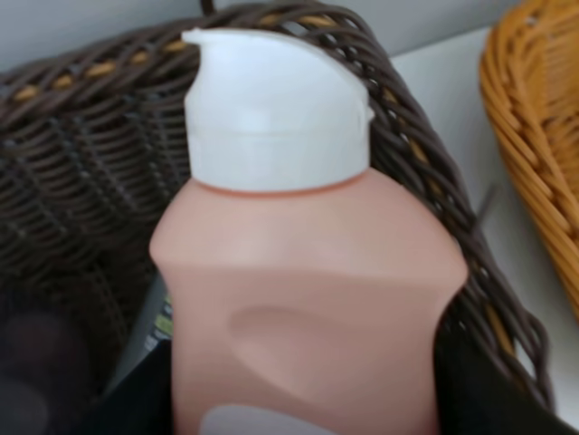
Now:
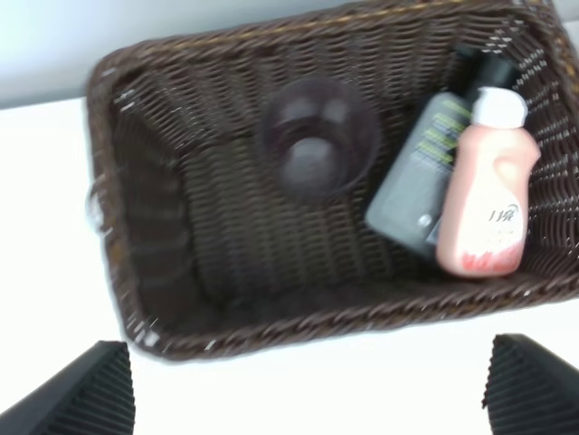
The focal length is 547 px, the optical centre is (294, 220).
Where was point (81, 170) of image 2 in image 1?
out of view
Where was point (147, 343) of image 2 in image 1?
out of view
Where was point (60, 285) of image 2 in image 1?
out of view
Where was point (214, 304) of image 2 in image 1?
out of view
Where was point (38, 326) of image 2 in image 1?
out of view
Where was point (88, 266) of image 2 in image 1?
out of view
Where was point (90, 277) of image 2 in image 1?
out of view
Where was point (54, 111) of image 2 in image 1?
out of view
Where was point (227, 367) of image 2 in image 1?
out of view
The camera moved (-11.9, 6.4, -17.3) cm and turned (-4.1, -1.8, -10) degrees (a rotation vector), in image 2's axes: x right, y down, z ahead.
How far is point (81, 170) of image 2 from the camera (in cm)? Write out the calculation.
In image 1: out of view, so can't triangulate
Depth ≈ 40.8 cm
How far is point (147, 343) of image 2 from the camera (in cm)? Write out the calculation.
In image 1: out of view, so can't triangulate
Depth ≈ 29.8 cm
